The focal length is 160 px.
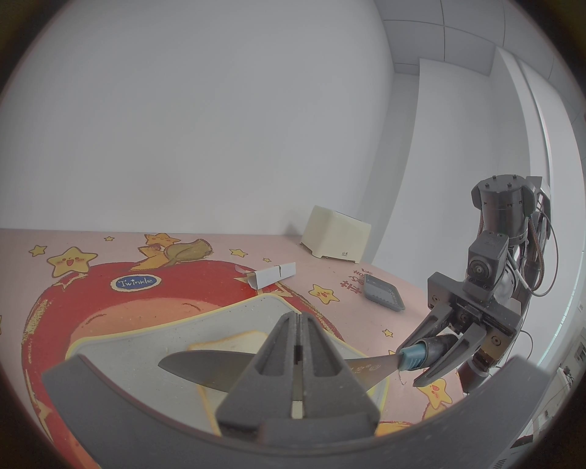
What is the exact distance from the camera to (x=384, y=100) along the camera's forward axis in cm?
106.6

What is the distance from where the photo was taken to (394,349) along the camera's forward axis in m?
0.175

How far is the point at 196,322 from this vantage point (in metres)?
0.133

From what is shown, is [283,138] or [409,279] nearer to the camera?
[283,138]

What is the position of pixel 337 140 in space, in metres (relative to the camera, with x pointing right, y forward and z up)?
(0.216, 0.704, 0.464)

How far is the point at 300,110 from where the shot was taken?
1.517 ft

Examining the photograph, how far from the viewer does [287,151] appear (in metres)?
0.498

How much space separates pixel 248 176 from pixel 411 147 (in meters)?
1.377

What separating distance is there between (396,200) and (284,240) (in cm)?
106.5

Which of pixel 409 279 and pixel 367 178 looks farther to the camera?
pixel 367 178

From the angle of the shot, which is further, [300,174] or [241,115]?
[300,174]

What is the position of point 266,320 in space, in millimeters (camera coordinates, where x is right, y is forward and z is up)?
(-32, 175, -104)

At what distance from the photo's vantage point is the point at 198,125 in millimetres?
263

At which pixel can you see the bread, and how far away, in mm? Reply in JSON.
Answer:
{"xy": [239, 343], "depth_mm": 121}

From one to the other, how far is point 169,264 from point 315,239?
0.410 meters

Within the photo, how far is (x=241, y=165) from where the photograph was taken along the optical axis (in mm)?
389

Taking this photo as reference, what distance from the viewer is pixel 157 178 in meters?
0.243

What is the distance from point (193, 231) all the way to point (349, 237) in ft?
1.554

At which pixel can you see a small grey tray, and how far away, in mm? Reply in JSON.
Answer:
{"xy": [385, 292], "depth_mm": 375}
